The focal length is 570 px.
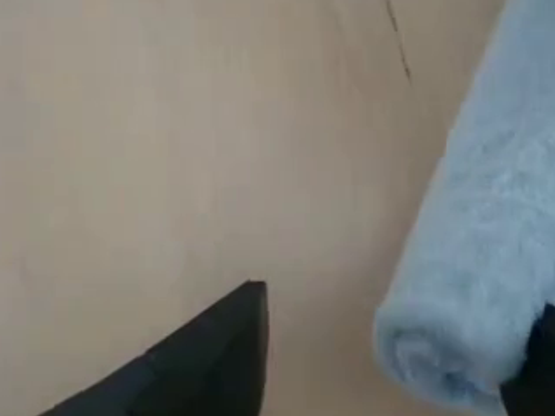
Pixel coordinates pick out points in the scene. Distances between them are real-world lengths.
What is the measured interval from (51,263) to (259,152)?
0.056 metres

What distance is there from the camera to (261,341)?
0.097 m

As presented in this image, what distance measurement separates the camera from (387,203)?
141 millimetres

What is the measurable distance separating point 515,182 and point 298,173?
55 mm

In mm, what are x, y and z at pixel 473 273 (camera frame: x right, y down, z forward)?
(35, 12, 98)

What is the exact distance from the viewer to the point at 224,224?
0.461 feet

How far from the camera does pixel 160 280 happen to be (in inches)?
5.43

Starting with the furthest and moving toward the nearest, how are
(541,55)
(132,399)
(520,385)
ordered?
(541,55)
(520,385)
(132,399)

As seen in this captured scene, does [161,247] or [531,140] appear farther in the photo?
[161,247]

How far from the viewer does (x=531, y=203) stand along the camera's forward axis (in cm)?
10.3

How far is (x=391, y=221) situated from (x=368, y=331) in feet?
0.091

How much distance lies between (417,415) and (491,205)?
5.7 centimetres

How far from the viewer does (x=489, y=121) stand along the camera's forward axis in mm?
111

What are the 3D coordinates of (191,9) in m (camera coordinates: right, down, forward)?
(-0.022, -0.051, 0.151)

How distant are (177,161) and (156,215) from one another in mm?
14

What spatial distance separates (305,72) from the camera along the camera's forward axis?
148mm

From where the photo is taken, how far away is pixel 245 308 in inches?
3.66

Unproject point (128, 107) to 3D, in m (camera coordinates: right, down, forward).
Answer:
(-0.037, -0.025, 0.146)

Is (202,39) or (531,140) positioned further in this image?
(202,39)

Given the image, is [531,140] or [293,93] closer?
[531,140]

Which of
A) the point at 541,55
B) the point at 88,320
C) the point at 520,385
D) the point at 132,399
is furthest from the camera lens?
the point at 88,320

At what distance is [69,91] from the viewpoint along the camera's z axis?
0.147 metres

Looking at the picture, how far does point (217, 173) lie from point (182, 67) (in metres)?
0.029
